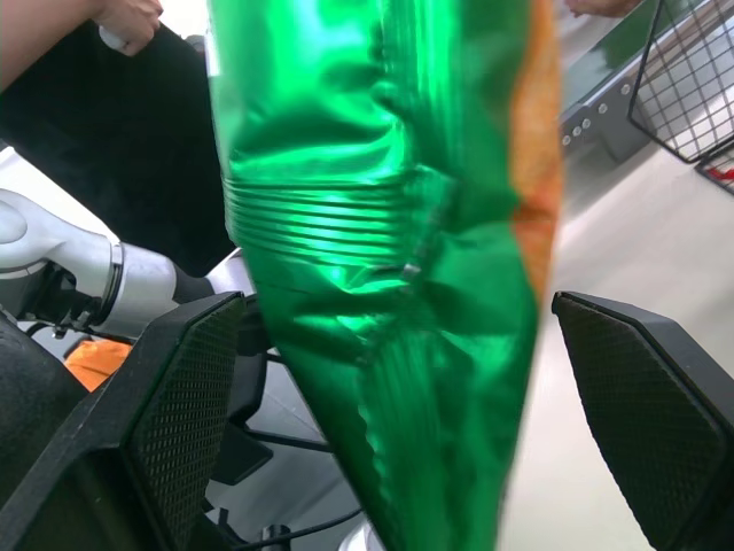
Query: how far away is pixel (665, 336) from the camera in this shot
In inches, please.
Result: around 2.8 inches
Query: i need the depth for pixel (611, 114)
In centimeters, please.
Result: around 39.0 centimeters
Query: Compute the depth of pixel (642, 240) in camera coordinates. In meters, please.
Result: around 0.339 meters
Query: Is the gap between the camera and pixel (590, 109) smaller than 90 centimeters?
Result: yes
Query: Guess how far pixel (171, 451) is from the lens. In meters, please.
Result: around 0.066 meters
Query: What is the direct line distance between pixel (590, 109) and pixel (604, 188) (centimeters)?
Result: around 7.1 centimeters
